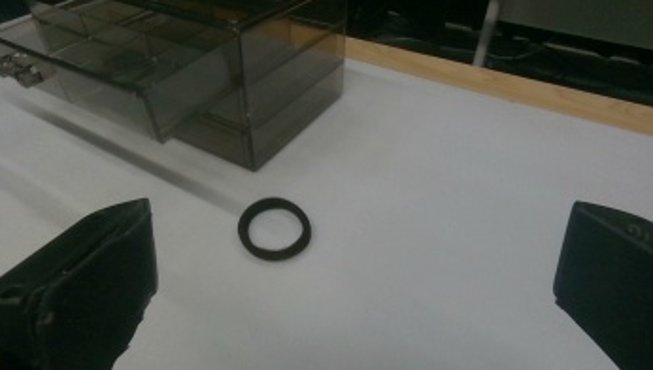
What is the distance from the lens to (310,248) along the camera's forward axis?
251mm

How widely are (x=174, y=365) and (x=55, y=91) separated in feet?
0.578

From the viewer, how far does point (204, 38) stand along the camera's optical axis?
24.9 cm

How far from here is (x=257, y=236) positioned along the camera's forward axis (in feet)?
0.844

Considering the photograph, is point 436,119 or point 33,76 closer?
point 33,76

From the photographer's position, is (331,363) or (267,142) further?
(267,142)

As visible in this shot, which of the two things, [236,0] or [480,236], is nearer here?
[480,236]

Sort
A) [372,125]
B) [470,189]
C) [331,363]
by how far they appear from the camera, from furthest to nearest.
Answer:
[372,125], [470,189], [331,363]

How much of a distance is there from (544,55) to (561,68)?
0.126 meters

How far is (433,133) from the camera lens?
34.4 centimetres

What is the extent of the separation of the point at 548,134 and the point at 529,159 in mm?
44

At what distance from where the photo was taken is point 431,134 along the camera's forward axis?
34.1 cm

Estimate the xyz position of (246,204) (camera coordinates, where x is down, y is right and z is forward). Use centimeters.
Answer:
(1.4, -5.5, 27.8)

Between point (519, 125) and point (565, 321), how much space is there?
18.7 centimetres

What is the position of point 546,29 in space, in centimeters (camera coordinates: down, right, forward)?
(-56.8, 80.1, 152.8)

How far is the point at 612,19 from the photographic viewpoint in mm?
1409

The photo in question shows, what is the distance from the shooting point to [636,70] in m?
1.835

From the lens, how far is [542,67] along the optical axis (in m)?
1.845

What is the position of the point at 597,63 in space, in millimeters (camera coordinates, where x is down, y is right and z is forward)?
(-545, 1213, 1880)

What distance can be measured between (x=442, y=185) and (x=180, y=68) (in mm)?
190

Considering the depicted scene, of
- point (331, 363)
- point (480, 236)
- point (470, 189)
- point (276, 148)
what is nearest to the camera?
point (331, 363)

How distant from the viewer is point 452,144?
0.333 metres

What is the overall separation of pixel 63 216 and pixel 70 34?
0.511 feet
